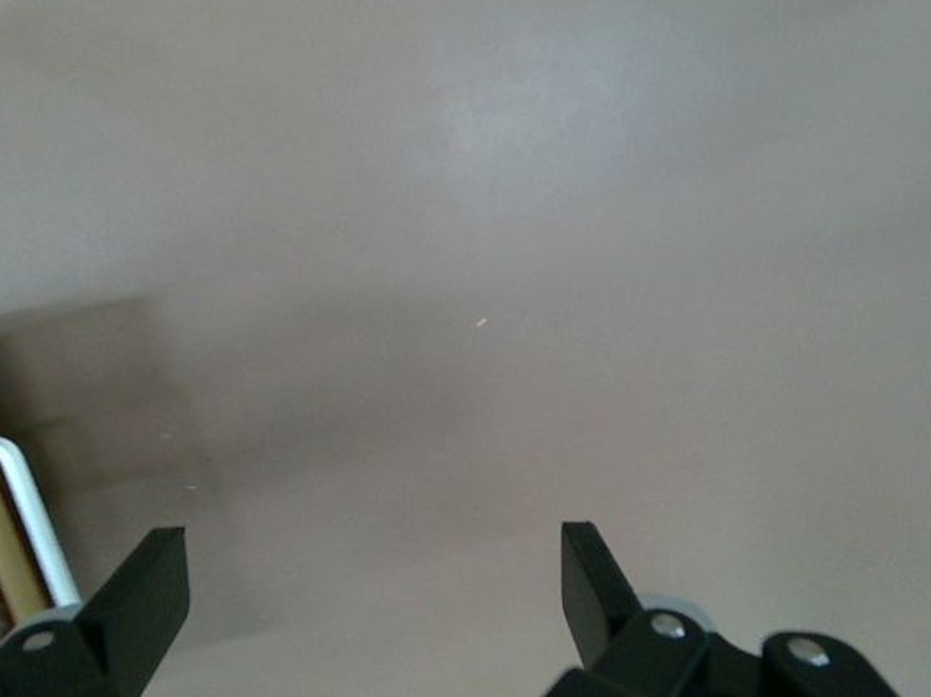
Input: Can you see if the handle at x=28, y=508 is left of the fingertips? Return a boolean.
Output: true
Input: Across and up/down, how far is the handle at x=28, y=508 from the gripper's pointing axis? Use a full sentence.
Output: Move the gripper 0.264 m to the left and 0.119 m down.
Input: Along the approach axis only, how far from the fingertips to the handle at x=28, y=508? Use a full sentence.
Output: The fingertips would come level with the handle at x=28, y=508 after a forward move of 0.278 m.
